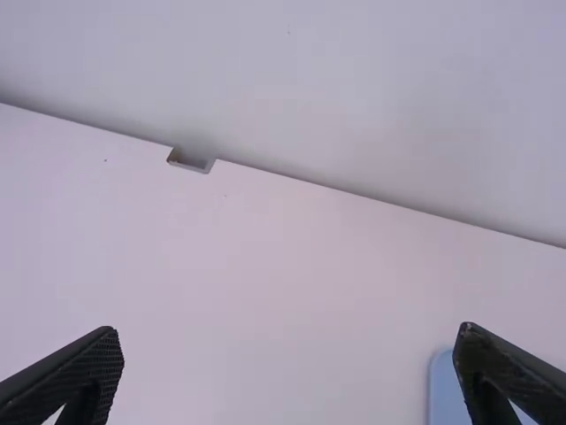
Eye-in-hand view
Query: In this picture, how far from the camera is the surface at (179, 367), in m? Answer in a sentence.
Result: In this image, the depth of the surface at (179, 367) is roughly 0.349 metres.
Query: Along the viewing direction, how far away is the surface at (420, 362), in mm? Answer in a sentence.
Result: From where the picture was taken, the surface at (420, 362) is about 376 millimetres away.
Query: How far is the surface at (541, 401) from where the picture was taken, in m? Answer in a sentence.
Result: From the lens, the surface at (541, 401) is about 0.063 metres away.
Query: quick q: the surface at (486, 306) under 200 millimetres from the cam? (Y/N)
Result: N
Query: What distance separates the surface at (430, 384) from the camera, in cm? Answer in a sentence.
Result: Measured from the camera, the surface at (430, 384) is 36.3 centimetres away.
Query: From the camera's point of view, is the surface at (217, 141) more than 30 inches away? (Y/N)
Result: N
